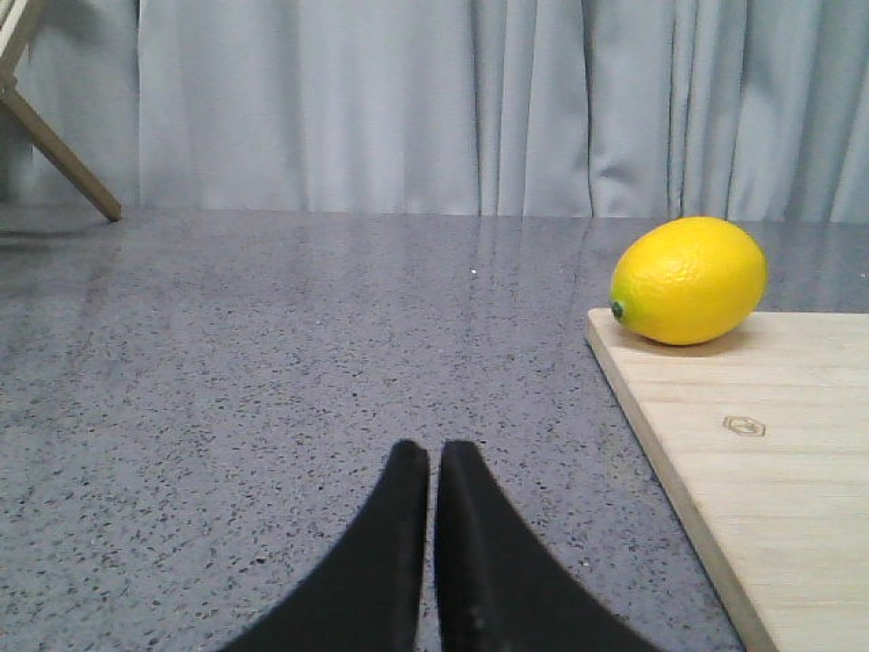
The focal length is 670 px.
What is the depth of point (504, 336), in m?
0.420
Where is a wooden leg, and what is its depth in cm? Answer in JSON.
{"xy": [54, 151], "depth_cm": 57.1}
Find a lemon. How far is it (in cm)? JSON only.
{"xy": [686, 280], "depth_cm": 33.6}
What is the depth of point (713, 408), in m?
0.301
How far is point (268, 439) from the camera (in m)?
0.305
